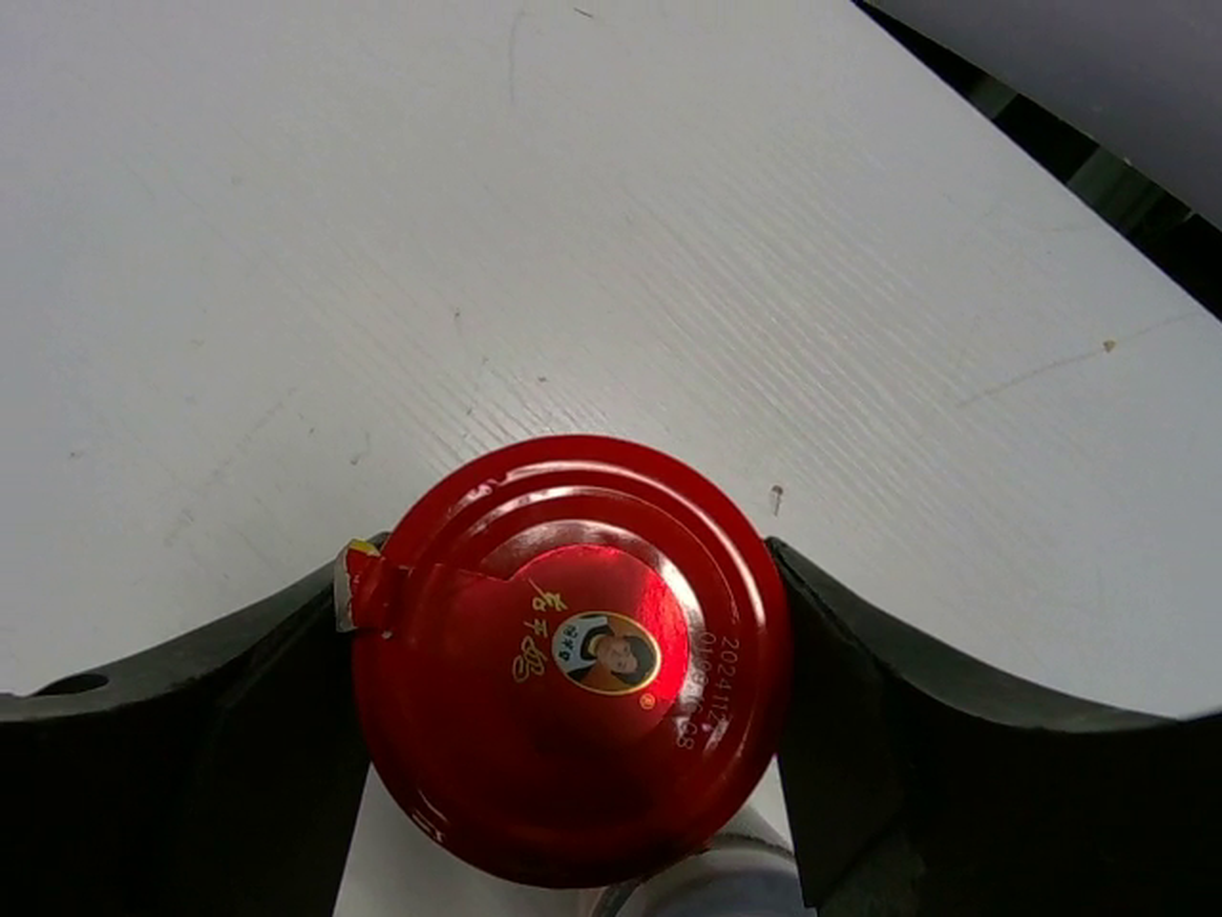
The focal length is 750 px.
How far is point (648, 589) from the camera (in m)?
0.109
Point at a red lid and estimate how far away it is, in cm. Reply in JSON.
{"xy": [569, 648], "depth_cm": 10.6}
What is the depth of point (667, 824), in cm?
10.4
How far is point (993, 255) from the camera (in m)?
0.277
